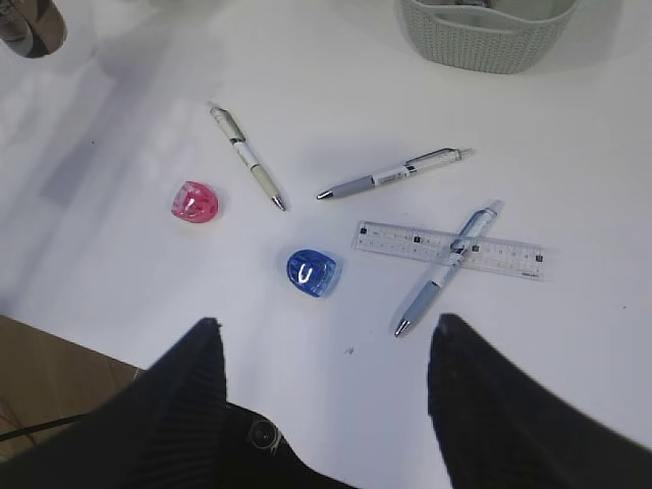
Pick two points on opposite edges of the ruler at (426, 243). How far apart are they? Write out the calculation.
Real span ≈ 16.5 cm
Edge pixels: (355, 232), (548, 264)
Span in pixels = sqrt((548 - 355)^2 + (264 - 232)^2) = 196 px
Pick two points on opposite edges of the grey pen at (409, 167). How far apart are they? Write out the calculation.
Real span ≈ 14.8 cm
Edge pixels: (317, 199), (469, 148)
Span in pixels = sqrt((469 - 317)^2 + (199 - 148)^2) = 160 px
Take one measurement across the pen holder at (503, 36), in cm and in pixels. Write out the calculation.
Real span ≈ 13.0 cm
Edge pixels: (410, 37), (557, 37)
Span in pixels = 557 - 410 = 147 px
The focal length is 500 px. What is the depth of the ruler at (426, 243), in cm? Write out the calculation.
Distance from the camera = focal length * real span / span in pixels = 500 * 16.5 / 196 = 42.1 cm
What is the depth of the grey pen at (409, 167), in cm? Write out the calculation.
Distance from the camera = focal length * real span / span in pixels = 500 * 14.8 / 160 = 46.2 cm
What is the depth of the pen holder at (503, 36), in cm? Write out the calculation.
Distance from the camera = focal length * real span / span in pixels = 500 * 13.0 / 147 = 44.2 cm
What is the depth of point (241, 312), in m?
0.45
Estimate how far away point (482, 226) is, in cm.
43.4
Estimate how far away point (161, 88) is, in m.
0.55
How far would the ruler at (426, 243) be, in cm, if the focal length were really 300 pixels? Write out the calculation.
Distance from the camera = focal length * real span / span in pixels = 300 * 16.5 / 196 = 25.3 cm
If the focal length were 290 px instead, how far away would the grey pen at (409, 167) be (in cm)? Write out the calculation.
Distance from the camera = focal length * real span / span in pixels = 290 * 14.8 / 160 = 26.8 cm
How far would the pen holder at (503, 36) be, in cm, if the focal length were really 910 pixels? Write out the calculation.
Distance from the camera = focal length * real span / span in pixels = 910 * 13.0 / 147 = 80.5 cm
